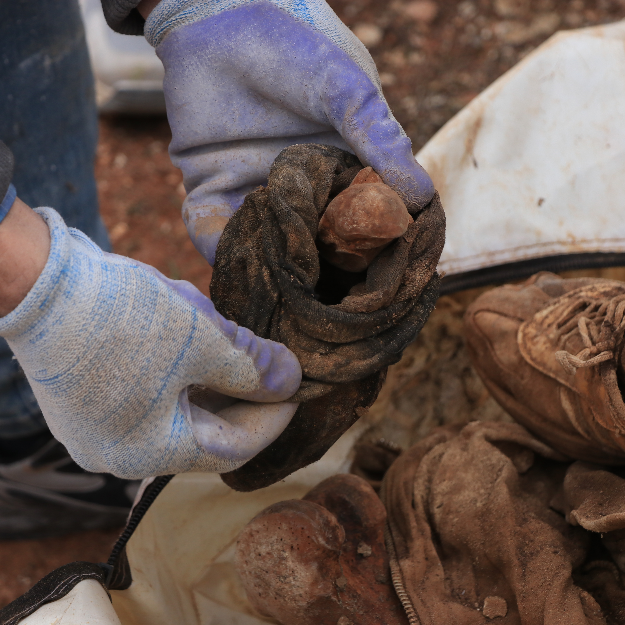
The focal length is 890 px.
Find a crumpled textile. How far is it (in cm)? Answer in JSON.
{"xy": [320, 302], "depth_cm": 52.2}
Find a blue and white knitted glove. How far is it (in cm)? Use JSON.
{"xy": [141, 365], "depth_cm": 44.1}
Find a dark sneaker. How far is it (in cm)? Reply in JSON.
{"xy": [8, 479], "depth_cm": 78.1}
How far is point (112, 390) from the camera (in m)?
0.438
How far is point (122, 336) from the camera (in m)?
0.434
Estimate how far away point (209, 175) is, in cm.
58.5
